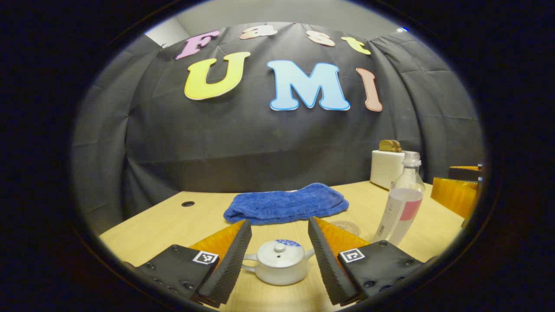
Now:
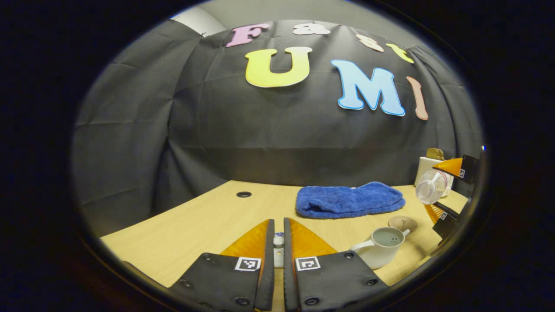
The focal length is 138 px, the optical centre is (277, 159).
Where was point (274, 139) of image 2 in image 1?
[210, 149]
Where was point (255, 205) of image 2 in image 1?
[195, 213]
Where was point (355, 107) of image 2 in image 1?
[289, 108]
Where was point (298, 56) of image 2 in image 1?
[235, 63]
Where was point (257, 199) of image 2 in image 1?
[197, 208]
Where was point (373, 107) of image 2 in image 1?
[311, 105]
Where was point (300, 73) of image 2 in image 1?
[232, 80]
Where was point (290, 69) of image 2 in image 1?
[224, 78]
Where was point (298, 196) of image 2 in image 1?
[232, 203]
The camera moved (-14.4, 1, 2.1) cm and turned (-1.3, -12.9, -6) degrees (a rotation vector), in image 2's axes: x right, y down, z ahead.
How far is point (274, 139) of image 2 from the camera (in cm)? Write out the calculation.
In image 1: (210, 149)
Lens distortion: too large to triangulate
Estimated depth ≈ 59.7 cm
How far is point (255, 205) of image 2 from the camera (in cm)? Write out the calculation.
In image 1: (195, 213)
Lens distortion: too large to triangulate
Estimated depth ≈ 41.6 cm
